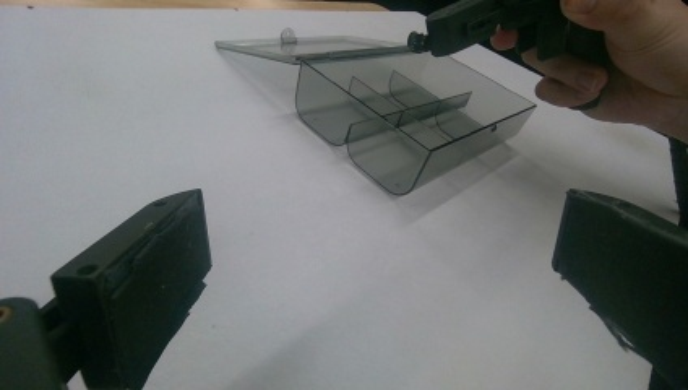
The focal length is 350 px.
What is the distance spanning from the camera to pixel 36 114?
0.683ft

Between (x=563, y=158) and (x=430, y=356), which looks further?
(x=563, y=158)

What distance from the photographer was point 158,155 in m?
0.210

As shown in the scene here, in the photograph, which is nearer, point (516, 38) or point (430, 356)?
point (430, 356)

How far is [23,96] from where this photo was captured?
218 millimetres

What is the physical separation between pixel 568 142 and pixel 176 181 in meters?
0.405

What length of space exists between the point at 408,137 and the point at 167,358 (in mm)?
163

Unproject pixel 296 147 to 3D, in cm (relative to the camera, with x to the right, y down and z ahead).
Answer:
(-3.4, -3.5, 25.3)

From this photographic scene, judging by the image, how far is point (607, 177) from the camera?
0.351 metres

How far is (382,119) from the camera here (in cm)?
22.1

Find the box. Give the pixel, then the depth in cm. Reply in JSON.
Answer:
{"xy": [414, 122], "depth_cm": 30.7}

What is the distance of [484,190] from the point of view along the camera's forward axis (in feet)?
0.900

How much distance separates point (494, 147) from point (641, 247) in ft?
0.856

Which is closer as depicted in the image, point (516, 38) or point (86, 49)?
point (516, 38)

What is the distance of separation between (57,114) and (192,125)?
0.249ft

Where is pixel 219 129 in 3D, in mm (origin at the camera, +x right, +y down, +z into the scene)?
(-87, -46, 246)

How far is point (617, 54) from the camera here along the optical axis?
0.218 metres

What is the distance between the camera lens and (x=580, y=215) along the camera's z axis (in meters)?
0.084
